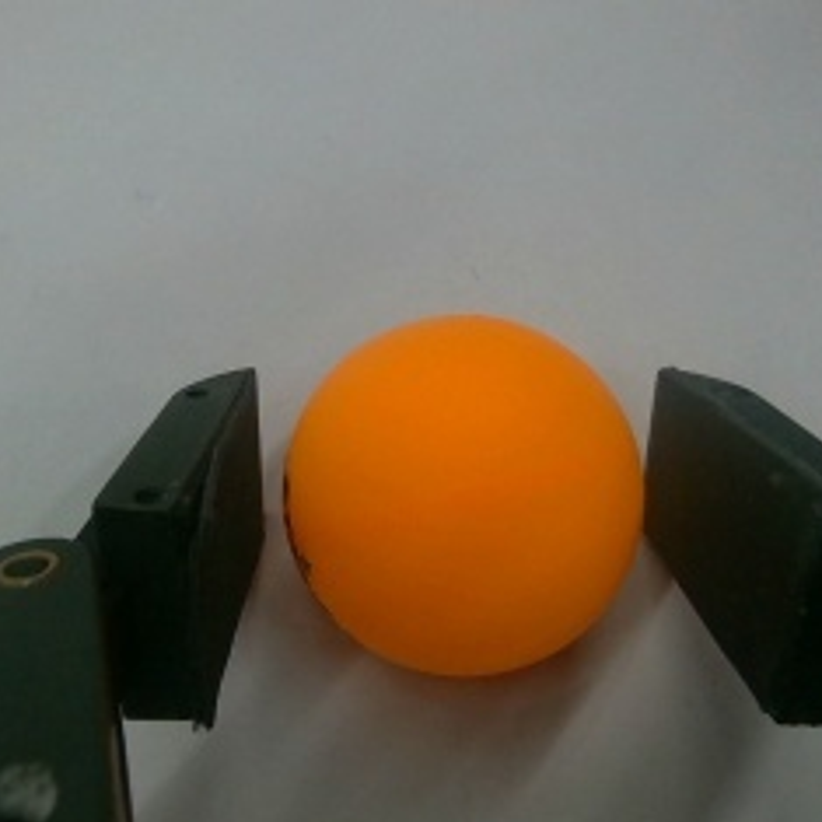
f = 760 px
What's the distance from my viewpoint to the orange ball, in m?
0.065 m.
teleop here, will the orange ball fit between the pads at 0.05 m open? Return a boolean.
True
